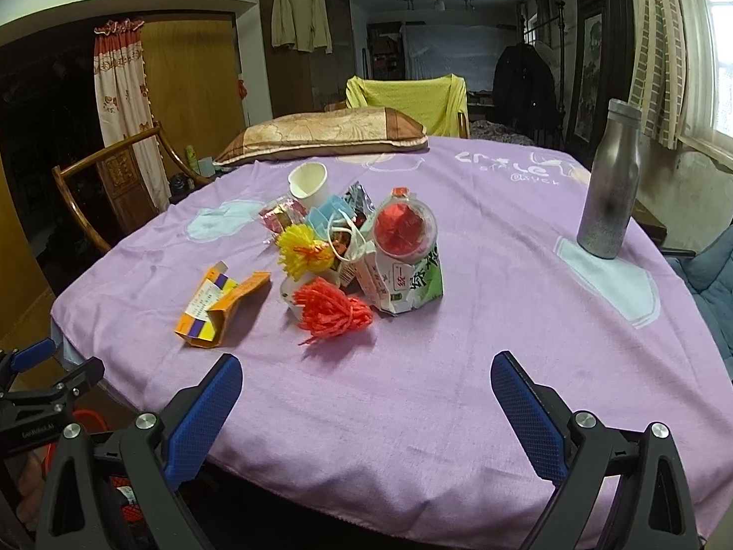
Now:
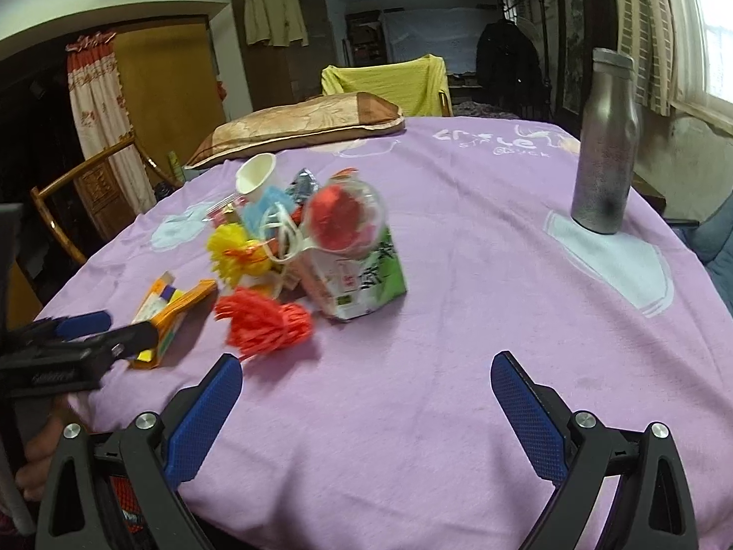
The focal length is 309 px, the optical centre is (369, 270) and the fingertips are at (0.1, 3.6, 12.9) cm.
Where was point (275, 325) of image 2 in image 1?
[345, 312]
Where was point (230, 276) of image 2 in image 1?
[297, 270]
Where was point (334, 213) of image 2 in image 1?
[399, 225]
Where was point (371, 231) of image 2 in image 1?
[427, 242]
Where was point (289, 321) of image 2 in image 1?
[354, 310]
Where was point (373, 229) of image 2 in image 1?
[428, 241]
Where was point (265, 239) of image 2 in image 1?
[330, 241]
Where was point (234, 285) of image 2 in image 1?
[298, 278]
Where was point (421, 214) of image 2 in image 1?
[449, 230]
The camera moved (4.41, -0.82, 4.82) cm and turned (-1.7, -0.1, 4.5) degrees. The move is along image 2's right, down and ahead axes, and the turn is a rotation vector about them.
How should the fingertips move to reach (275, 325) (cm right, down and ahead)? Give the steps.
Match in image 1: (345, 312)
Lens distortion: small
With the camera's turn undone = (345, 312) rotated by (1.7, 0.1, -4.5) degrees = (349, 304)
Shift in x = 349 − 275 = 74 px
Pixels from centre = 349 − 369 = -20 px
Depth = (focal length × move right − pixels from centre × move ahead) / shift = (309 × 4.41 − (-20) × 4.82) / 74 = (1362.69 − (-96.4)) / 74 = 1459.09 / 74 = 19.7 cm
Right of the camera ≈ -6.2 cm
Down from the camera ≈ 3.7 cm
From the fingertips = (right, down, depth) − fingertips = (-6.2, 3.7, 19.7) − (0.1, 3.6, 12.9) = (-6.3, 0.1, 6.8) cm
Is that point where the fingertips would close? no
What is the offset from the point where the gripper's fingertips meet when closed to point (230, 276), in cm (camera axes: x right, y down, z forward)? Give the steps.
Match in image 1: (297, 270)
Lens distortion: too large to triangulate
Estimated depth ≈ 22.3 cm
Right of the camera ≈ -10.8 cm
Down from the camera ≈ 0.5 cm
From the fingertips = (right, down, depth) − fingertips = (-10.8, 0.5, 22.3) − (0.1, 3.6, 12.9) = (-10.9, -3.1, 9.4) cm
Is that point where the fingertips would close? no
